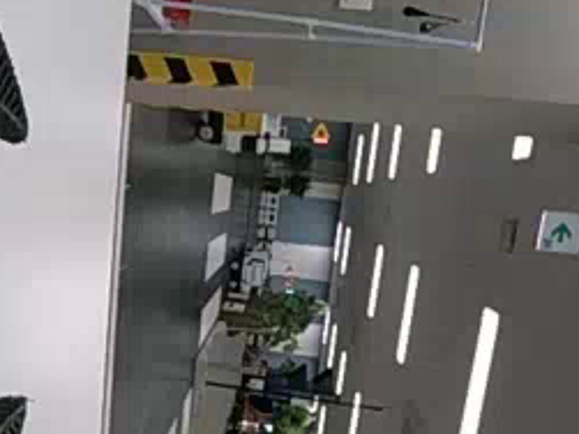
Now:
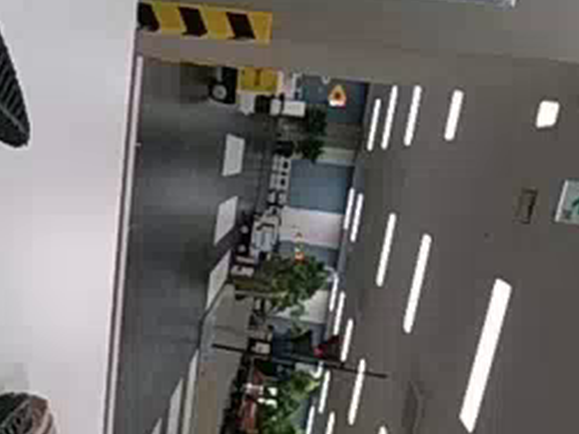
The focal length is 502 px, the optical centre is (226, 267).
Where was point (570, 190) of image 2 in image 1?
[549, 219]
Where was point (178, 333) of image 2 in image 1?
[171, 370]
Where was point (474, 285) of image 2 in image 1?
[464, 314]
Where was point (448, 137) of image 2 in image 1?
[430, 171]
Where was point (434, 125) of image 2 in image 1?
[416, 161]
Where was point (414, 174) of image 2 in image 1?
[399, 207]
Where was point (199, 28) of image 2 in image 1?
[184, 77]
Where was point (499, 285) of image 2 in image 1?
[487, 313]
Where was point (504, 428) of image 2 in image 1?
out of view
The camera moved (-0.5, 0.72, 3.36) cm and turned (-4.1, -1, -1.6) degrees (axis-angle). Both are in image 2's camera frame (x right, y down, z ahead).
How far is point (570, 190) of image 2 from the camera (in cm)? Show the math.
Match in image 1: (549, 219)
Lens distortion: small
Corrected for the turn = (549, 219) rotated by (4.1, 1, 1.6) degrees = (566, 191)
Shift in x = 566 - 570 = -4 px, too small to triangulate
Estimated depth ≈ 268.4 cm
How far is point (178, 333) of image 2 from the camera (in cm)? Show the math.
Match in image 1: (171, 370)
Lens distortion: small
Corrected for the turn = (171, 370) rotated by (4.1, 1, 1.6) degrees = (178, 331)
Shift in y = 331 - 333 = -2 px, too small to triangulate
Estimated depth ≈ 550.4 cm
